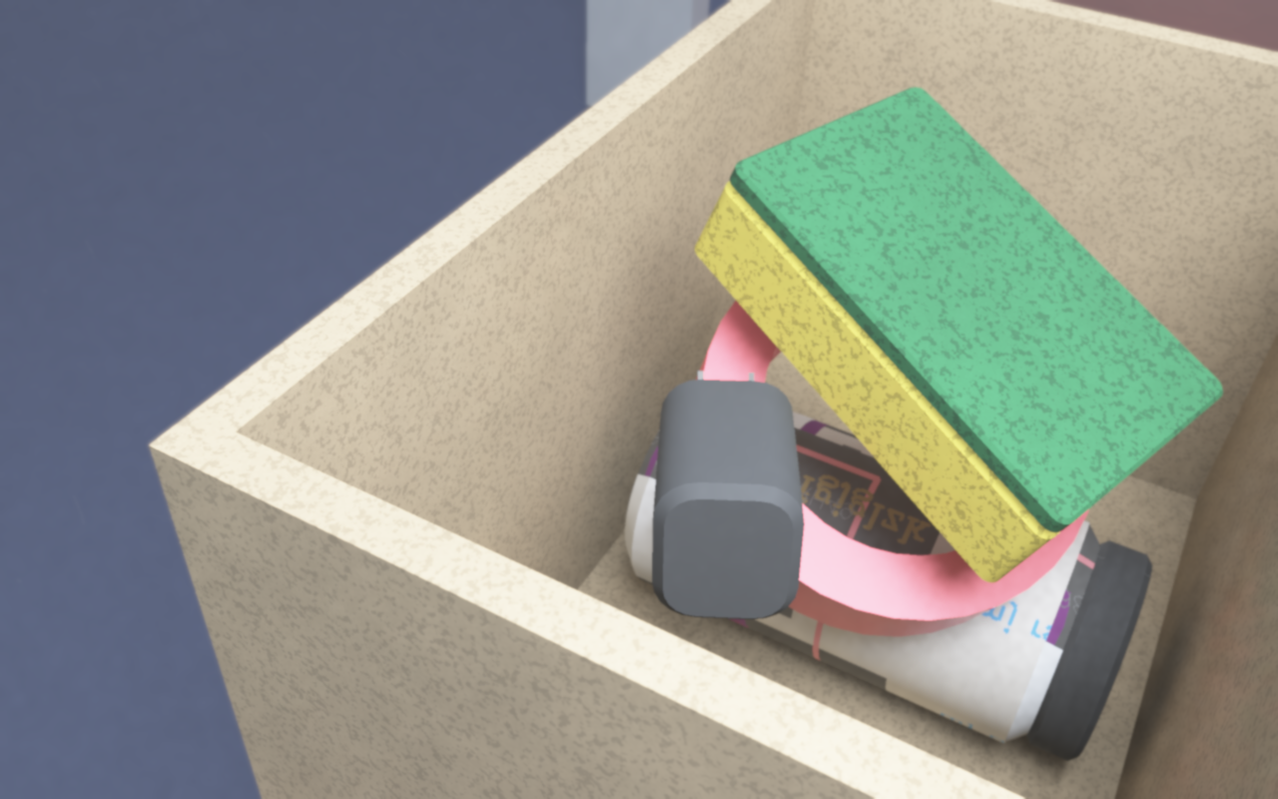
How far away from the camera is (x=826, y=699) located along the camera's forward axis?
37.6 centimetres

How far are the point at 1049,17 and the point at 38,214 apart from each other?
1.825 meters

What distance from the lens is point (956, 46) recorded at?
397mm

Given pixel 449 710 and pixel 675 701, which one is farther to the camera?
pixel 449 710

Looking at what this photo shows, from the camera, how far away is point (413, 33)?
2399 mm

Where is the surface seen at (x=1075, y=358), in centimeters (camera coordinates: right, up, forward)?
(10.3, 1.0, 27.8)

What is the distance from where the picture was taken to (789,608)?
0.353m

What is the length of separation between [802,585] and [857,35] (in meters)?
0.211

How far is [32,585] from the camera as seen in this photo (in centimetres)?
129.0

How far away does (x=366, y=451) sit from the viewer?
258 mm

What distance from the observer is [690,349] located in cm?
42.4

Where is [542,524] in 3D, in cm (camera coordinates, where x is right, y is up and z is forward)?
(-2.9, -3.8, 35.9)

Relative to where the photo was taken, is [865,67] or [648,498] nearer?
[648,498]

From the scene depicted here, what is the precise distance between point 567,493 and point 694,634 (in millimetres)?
68

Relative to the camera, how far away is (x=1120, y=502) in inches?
17.62

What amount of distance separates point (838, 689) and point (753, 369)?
12.4 centimetres

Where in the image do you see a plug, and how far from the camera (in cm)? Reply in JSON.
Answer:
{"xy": [727, 500], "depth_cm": 24.0}

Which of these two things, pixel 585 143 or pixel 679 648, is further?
pixel 585 143
